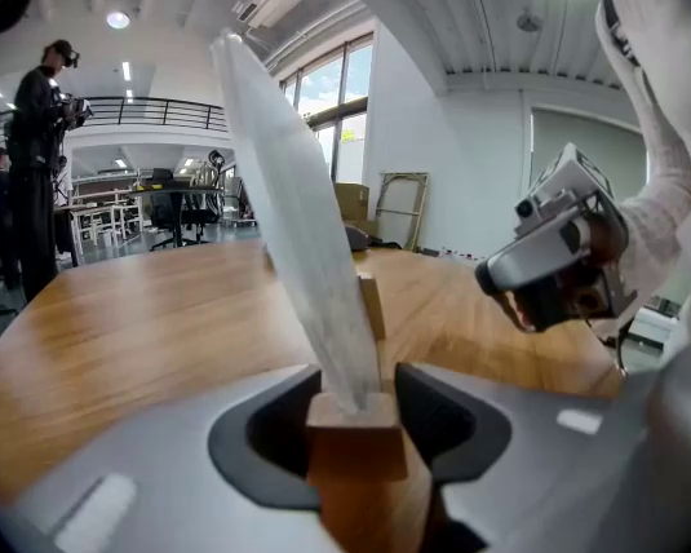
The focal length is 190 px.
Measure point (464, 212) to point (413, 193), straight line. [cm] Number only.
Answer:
71
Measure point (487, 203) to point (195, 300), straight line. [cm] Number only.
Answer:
262
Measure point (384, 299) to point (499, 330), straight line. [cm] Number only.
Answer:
17
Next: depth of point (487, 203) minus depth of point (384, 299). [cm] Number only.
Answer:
156
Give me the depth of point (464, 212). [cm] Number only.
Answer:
206
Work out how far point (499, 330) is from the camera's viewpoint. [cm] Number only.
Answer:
22
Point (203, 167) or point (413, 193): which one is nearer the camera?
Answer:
point (203, 167)
